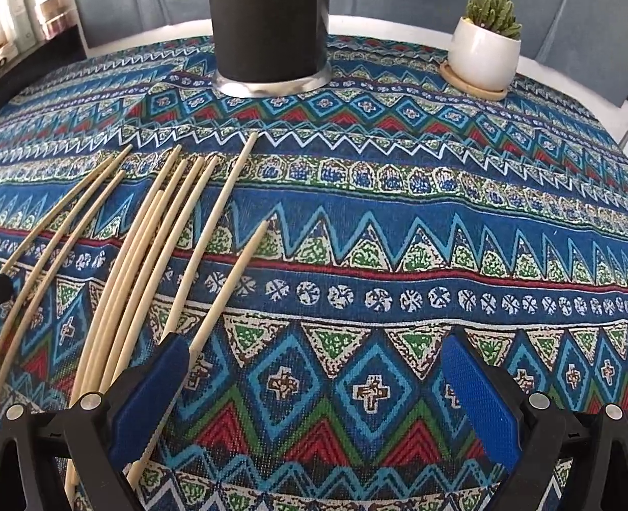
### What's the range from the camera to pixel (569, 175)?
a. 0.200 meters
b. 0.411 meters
a.

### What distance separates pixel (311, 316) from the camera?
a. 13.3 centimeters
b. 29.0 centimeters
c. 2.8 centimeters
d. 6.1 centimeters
a.

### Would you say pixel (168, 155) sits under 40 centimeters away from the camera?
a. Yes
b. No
a.

